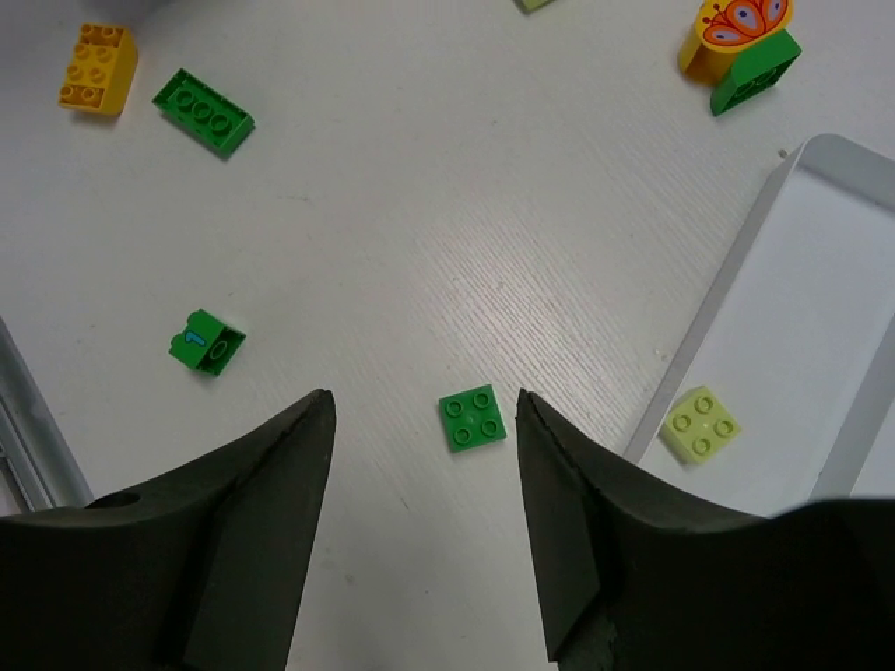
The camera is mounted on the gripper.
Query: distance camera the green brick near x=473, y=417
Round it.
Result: 31 cm
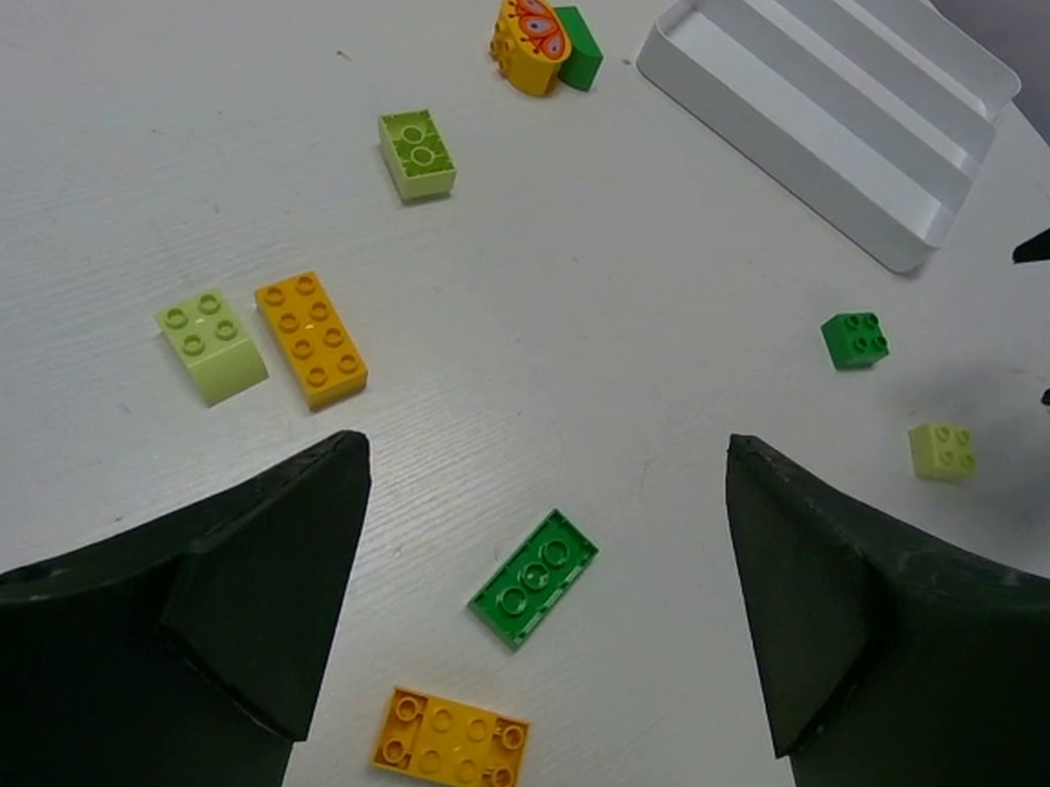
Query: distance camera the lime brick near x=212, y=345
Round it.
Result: 34 cm
